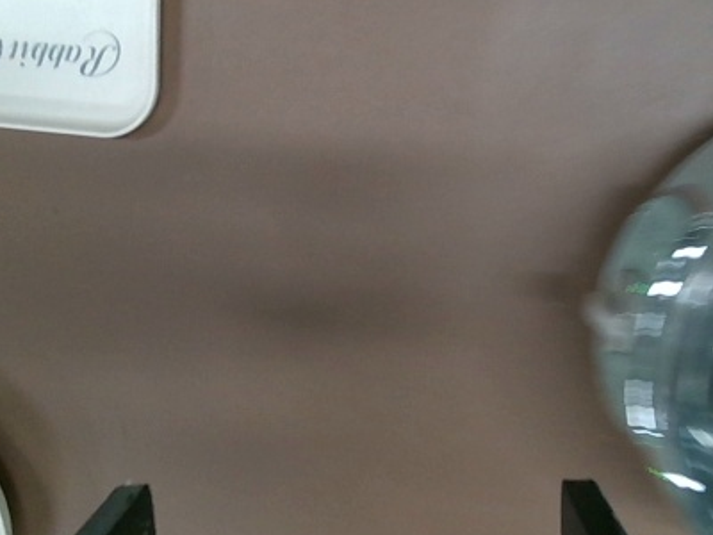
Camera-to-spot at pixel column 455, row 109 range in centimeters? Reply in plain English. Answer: That's 39.3 centimetres.
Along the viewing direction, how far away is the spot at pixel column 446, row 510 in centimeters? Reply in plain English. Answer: Its depth is about 45.7 centimetres.
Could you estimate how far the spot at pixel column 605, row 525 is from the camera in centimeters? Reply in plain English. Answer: Estimated at 12.4 centimetres.
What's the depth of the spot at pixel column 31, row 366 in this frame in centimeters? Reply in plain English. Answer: It's about 49.4 centimetres away.
